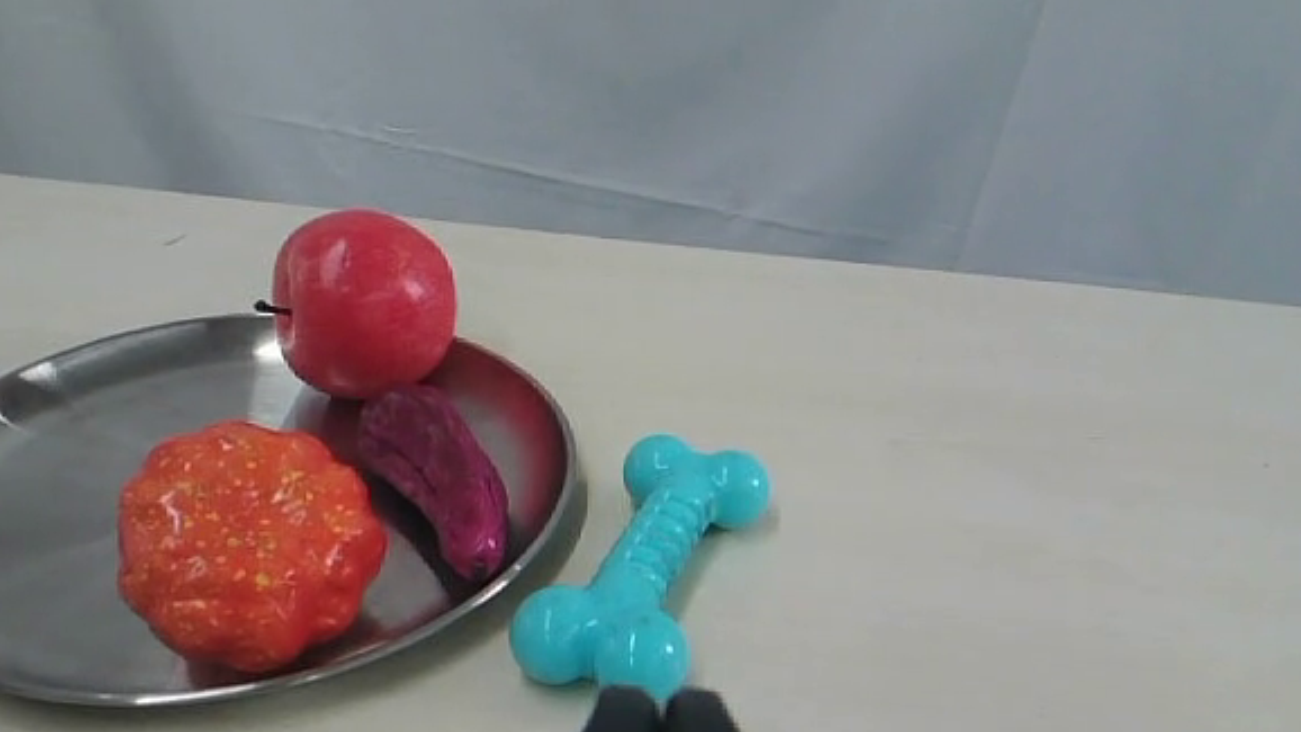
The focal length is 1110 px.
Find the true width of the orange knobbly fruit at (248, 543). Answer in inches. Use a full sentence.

The width across the orange knobbly fruit at (248, 543) works out to 3.1 in.

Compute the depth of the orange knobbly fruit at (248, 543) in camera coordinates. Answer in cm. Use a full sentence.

In this image, the depth of the orange knobbly fruit at (248, 543) is roughly 33.6 cm.

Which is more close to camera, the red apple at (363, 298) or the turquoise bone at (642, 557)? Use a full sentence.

Between the red apple at (363, 298) and the turquoise bone at (642, 557), the one more in the foreground is the turquoise bone.

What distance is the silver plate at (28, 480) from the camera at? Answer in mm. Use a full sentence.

Relative to the camera, the silver plate at (28, 480) sits at a depth of 439 mm.

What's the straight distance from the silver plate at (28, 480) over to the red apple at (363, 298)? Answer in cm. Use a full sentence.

The red apple at (363, 298) lies at a distance from the silver plate at (28, 480) of about 14.8 cm.

